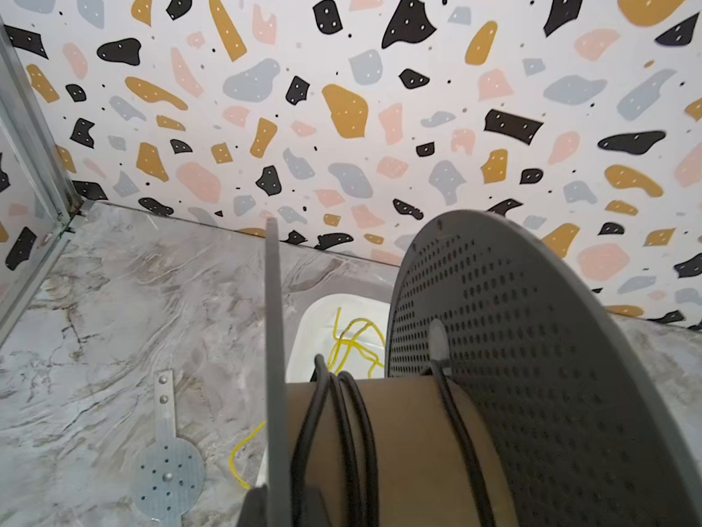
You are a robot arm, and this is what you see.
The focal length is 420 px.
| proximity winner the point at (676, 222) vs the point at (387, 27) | The point at (387, 27). |
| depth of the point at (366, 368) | 0.459 m. |
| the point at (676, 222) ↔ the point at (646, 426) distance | 0.520 m. |
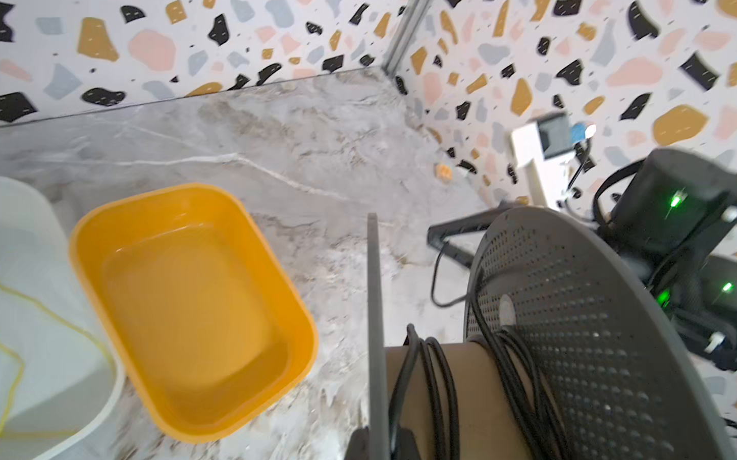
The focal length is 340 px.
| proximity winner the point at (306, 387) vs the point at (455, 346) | The point at (455, 346). |
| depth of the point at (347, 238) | 0.536 m. |
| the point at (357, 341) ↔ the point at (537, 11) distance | 0.608 m. |
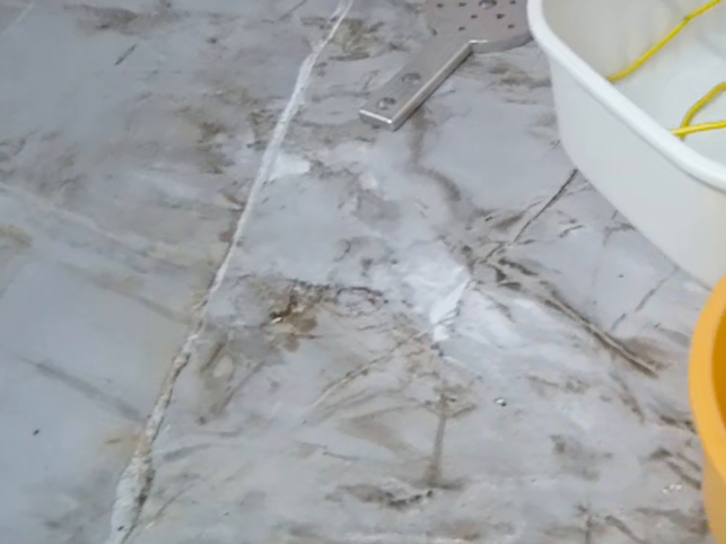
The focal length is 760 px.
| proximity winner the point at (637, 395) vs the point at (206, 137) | The point at (637, 395). |
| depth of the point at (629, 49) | 0.336 m. |
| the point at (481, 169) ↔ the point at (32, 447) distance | 0.187 m. |
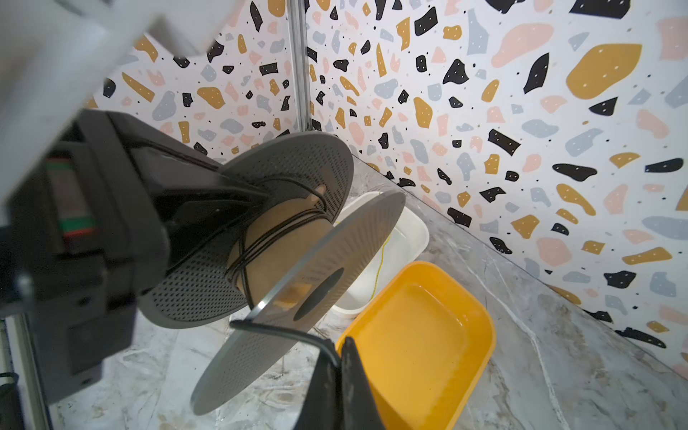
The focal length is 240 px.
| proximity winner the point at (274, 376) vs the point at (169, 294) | The point at (169, 294). |
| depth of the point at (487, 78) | 0.395 m. |
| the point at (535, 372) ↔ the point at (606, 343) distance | 0.154 m. |
